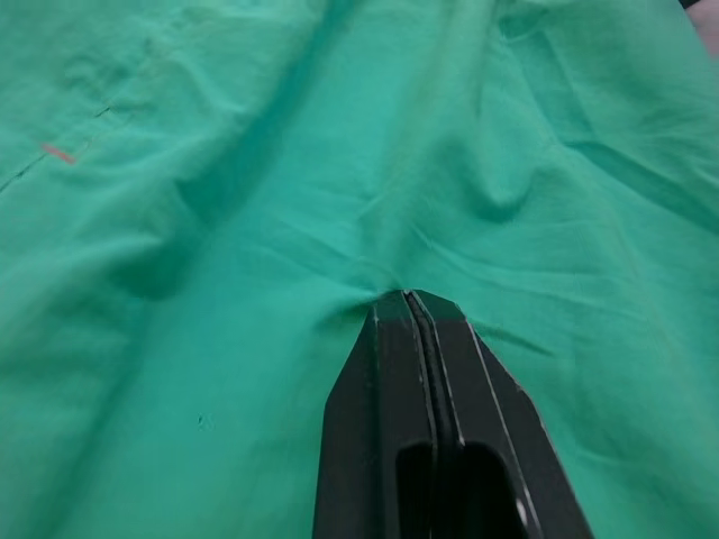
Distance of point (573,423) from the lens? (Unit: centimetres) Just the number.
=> 8.3
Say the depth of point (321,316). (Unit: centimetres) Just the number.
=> 9.4
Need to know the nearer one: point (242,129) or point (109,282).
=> point (109,282)
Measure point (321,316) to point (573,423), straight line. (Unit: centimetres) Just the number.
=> 5.3
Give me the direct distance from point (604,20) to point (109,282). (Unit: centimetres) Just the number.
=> 15.3
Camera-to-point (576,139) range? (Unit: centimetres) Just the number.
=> 12.2
